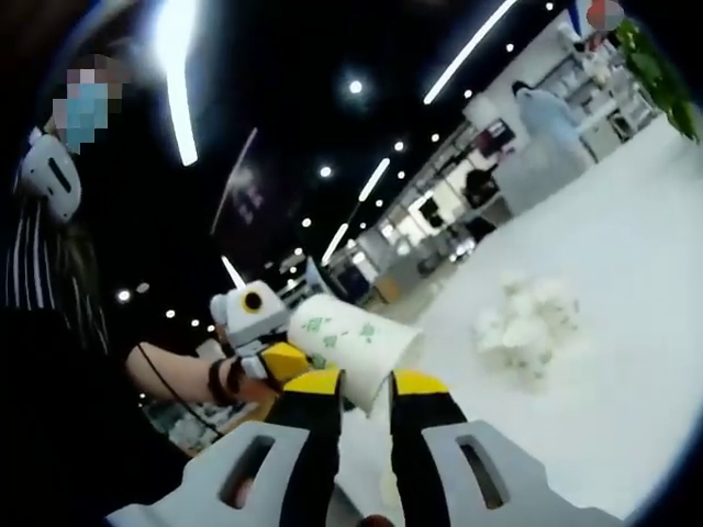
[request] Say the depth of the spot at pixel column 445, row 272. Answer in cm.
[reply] 482 centimeters
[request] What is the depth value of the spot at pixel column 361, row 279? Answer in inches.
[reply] 232 inches
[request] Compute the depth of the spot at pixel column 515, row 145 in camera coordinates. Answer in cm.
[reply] 220 centimeters
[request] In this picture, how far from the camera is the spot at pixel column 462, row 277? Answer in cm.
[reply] 87 centimeters
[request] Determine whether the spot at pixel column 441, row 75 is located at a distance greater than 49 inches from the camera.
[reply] yes
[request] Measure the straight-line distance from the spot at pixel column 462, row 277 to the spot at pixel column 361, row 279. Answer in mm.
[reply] 5056 millimeters
